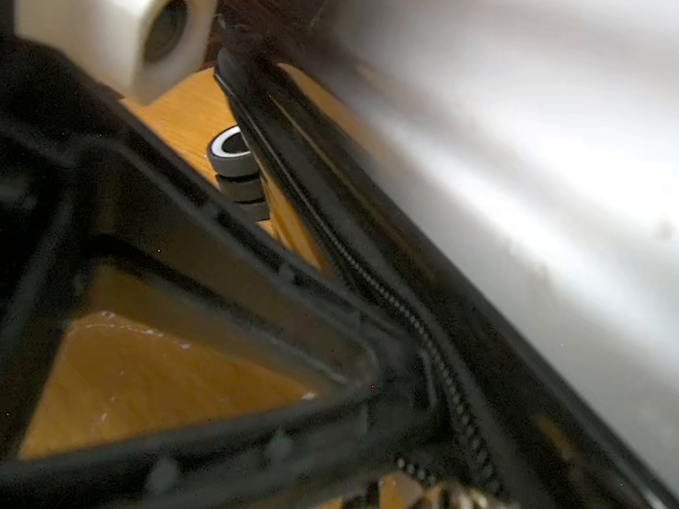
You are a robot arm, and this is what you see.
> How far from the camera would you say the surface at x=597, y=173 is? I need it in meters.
~0.045 m.
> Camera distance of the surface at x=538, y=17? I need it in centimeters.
~4.7 cm.
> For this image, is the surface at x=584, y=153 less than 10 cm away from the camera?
Yes.
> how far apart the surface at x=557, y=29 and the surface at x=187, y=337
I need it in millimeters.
~68 mm.
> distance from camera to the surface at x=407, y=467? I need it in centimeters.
~7.3 cm.
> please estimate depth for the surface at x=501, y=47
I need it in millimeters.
~51 mm.
